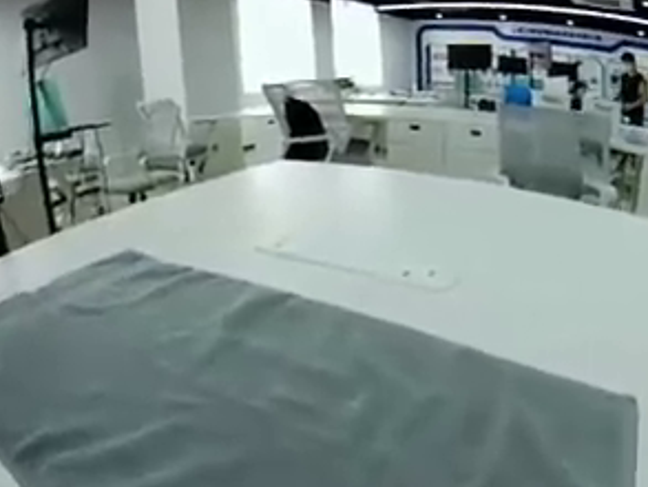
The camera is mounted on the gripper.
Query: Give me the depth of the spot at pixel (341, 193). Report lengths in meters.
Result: 0.961 m.
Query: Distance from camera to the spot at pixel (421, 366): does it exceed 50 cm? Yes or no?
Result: No.
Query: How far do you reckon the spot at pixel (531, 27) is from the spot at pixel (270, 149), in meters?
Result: 4.893 m.
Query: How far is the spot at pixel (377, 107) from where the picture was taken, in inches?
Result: 143.0 in.
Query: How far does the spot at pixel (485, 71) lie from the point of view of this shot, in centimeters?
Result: 557.8 cm.
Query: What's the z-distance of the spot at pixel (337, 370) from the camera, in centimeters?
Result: 37.7 cm.
